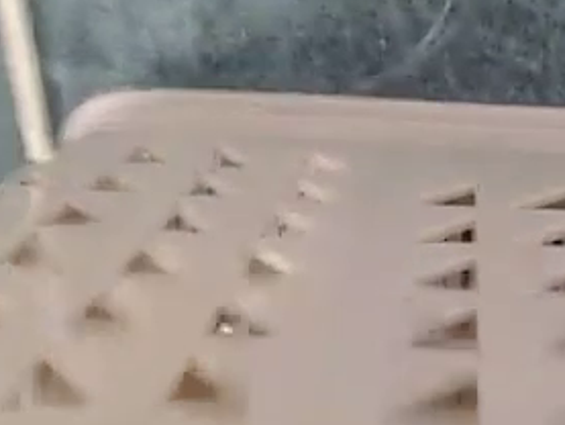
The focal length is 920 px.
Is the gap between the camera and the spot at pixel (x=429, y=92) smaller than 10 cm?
no
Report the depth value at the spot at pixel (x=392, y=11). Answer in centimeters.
20.4 cm
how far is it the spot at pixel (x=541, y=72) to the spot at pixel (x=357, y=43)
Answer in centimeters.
4.1 cm
